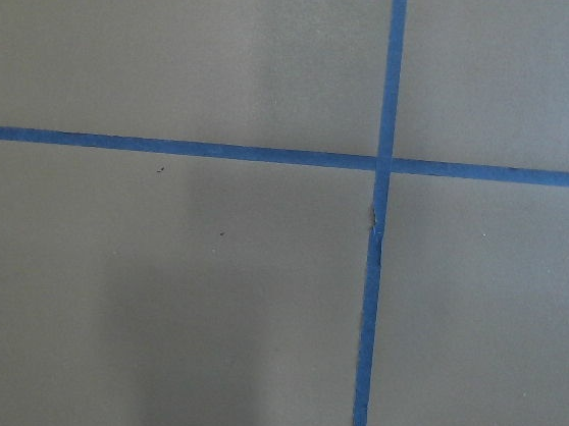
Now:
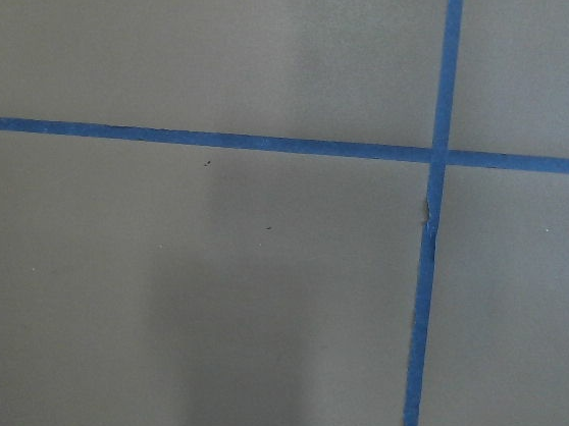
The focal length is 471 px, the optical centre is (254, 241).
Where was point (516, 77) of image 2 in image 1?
[454, 90]
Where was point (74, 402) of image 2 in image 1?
[26, 411]
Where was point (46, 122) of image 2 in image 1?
out of view
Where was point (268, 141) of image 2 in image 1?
[221, 148]
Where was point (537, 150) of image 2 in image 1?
[475, 159]
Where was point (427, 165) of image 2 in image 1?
[373, 173]
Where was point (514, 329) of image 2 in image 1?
[455, 329]
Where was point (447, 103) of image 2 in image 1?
[391, 114]
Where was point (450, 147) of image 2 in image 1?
[394, 155]
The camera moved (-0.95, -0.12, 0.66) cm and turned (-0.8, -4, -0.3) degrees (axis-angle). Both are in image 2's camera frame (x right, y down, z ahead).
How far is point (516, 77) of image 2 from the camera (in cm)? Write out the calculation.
Same point in image 1: (454, 90)
Lens distortion: small
Without the rotation = (454, 90) rotated by (0.8, 4, 0.3) degrees = (496, 79)
Shift in x = 496 - 516 = -20 px
Pixels from centre = 496 - 254 = 242 px
Depth = (focal length * move right - pixels from centre * move ahead) / shift = (471 * (-0.95) - 242 * 0.66) / (-20) = (-447.45 - 159.72) / (-20) = -607.17 / (-20) = 30.4 cm
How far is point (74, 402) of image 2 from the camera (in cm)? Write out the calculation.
Same point in image 1: (26, 411)
Lens distortion: small
Without the rotation = (26, 411) rotated by (0.8, 4, 0.3) degrees = (65, 398)
Shift in x = 65 - 74 = -9 px, too small to triangulate
Estimated depth ≈ 35.5 cm
